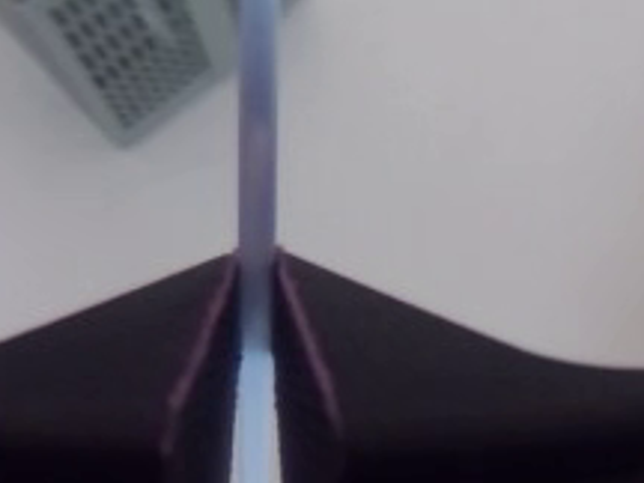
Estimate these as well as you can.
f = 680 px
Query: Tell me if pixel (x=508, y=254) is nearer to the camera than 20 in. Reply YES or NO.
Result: YES
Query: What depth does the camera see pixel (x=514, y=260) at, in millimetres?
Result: Estimated at 291 mm.
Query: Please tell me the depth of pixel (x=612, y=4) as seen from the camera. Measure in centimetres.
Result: 33.5 cm.
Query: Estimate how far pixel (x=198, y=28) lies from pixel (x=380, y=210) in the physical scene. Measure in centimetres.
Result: Around 11.8 cm, point to point.
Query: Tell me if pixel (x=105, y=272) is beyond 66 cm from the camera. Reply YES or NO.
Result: NO
